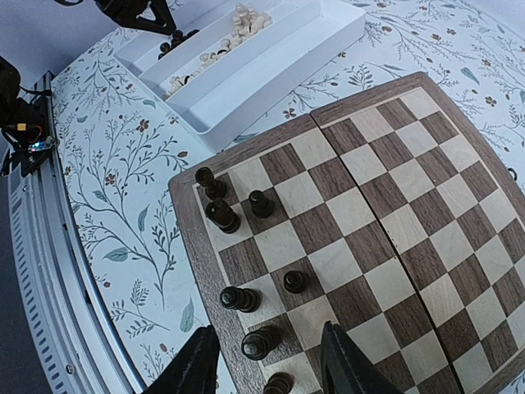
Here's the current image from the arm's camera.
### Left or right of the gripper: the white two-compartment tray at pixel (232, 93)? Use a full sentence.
To line up with the white two-compartment tray at pixel (232, 93), the gripper must shift left.

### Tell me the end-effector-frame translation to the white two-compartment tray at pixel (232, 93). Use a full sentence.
Move the gripper 3.6 centimetres left, 6.2 centimetres up and 26.2 centimetres forward.

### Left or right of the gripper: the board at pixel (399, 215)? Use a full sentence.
To line up with the board at pixel (399, 215), the gripper must shift right.

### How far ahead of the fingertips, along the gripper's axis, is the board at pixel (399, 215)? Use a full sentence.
Along where the gripper points, the separation between its tips and the board at pixel (399, 215) is 10.5 centimetres.

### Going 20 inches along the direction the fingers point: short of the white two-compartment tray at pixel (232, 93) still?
nope

